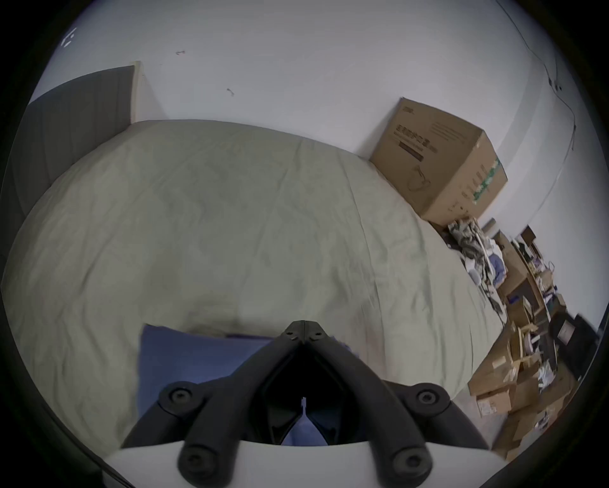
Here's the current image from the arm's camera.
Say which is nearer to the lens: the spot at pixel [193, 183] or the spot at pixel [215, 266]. The spot at pixel [215, 266].
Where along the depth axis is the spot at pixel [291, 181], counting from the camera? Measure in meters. 0.464 metres.
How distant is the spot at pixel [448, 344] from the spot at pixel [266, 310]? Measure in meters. 0.388 metres.
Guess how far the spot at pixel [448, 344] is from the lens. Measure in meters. 0.268 metres.
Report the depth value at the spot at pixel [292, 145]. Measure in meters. 0.696 metres.
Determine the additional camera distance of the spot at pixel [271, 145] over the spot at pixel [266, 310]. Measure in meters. 0.408 metres.
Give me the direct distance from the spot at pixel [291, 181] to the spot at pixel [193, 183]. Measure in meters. 0.251 metres.
